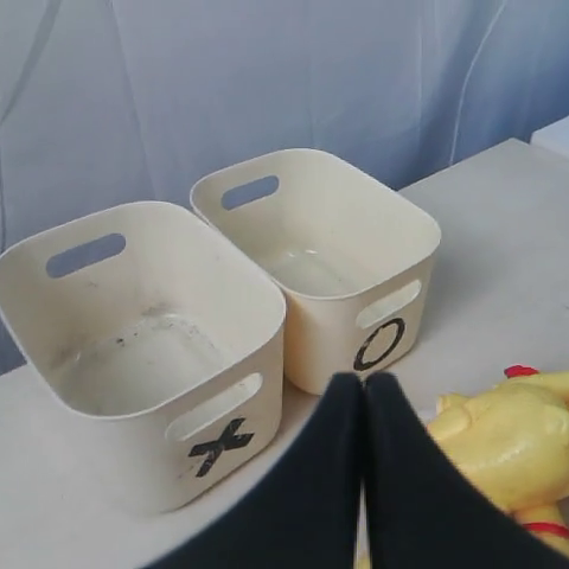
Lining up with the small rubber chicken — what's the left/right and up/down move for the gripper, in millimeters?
114 mm right and 176 mm down

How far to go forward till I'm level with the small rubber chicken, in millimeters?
219 mm

